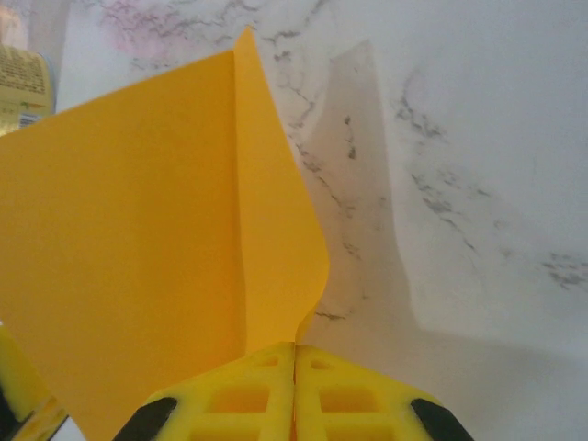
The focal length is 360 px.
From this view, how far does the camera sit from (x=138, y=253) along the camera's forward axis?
9.5 cm

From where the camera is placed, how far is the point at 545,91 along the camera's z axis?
0.076 m

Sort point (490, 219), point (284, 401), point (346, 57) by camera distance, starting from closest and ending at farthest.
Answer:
point (284, 401) → point (490, 219) → point (346, 57)

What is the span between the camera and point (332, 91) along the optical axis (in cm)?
10.9

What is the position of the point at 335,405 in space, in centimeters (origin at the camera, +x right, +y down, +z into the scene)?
(0.8, 3.6, 7.1)

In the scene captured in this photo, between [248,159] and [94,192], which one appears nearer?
[94,192]

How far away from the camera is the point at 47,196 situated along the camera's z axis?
0.271 ft

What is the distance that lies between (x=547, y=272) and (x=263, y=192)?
7.3cm

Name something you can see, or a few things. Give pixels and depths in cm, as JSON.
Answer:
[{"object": "paper", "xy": [139, 266], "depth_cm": 9.5}]

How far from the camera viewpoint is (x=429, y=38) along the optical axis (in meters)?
0.091

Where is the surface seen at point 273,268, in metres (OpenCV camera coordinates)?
(-0.006, 0.013, 0.107)

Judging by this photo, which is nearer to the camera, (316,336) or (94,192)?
(94,192)

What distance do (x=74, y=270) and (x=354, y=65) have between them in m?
0.093

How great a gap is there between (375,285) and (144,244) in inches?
2.52

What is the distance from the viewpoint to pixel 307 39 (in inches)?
4.52

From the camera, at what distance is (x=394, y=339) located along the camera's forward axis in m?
0.099

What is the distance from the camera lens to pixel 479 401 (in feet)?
0.281
